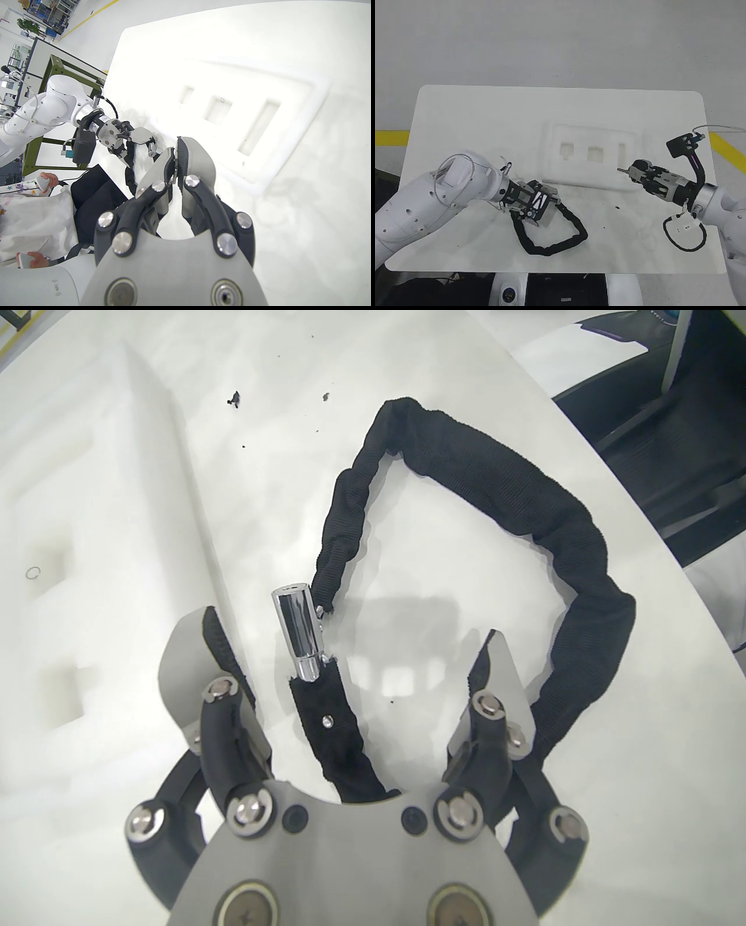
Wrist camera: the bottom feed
what length is the chrome lock cylinder located at x=298, y=637
Use inches. No need to be exact. Tell me briefly. -> 2 in.
Can you tell whether the chrome lock cylinder located at x=298, y=637 is broader than 0.33 in? Write 1 for yes and 0 for no. -> 1
What depth would a depth sensor at the camera report for the chrome lock cylinder located at x=298, y=637, in inches? No need to be exact. Tell me briefly. -> Estimated at 5 in.
